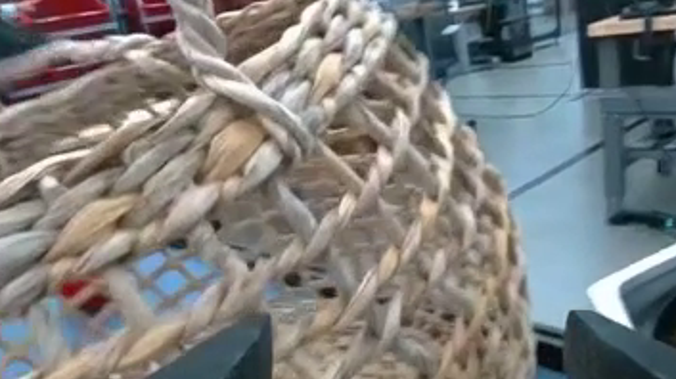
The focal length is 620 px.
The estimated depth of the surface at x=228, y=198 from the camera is 15.6 centimeters.
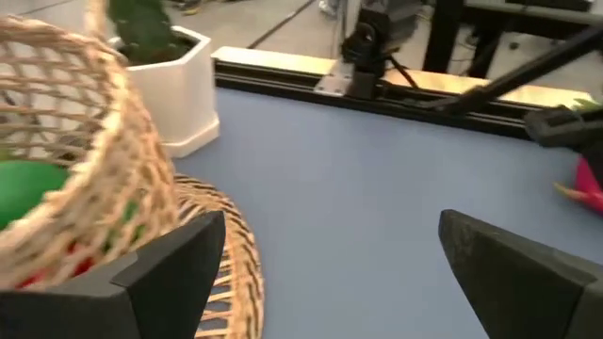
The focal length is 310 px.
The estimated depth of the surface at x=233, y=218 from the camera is 34.9 centimeters.
